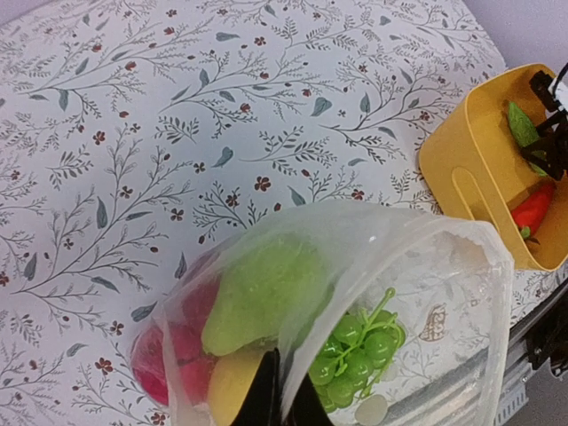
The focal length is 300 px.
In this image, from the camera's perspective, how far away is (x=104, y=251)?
0.273 meters

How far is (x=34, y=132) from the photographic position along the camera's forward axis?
0.287 meters

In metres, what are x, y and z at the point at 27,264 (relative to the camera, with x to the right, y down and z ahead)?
(-0.285, 0.062, 0.253)

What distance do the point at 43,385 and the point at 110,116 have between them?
0.322m

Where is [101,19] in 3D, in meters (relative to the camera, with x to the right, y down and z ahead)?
(-0.270, -0.285, 0.338)

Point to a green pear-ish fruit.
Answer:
[257, 297]

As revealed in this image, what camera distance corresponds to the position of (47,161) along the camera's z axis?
0.282m

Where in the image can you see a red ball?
[164,355]

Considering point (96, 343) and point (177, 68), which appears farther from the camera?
point (177, 68)

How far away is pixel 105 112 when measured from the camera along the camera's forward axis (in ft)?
1.005

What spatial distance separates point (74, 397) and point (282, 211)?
309 mm

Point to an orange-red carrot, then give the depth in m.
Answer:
(534, 209), 0.319 m

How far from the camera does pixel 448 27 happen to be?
0.437 metres

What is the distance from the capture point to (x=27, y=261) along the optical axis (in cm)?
25.4

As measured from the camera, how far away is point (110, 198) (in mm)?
286

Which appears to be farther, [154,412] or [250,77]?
[250,77]

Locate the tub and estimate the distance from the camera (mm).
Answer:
[461,169], 256 mm

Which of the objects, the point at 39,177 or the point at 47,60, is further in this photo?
the point at 47,60

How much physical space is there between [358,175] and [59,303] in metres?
0.360

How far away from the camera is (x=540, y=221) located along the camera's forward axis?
0.318 metres

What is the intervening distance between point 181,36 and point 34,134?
23.2cm
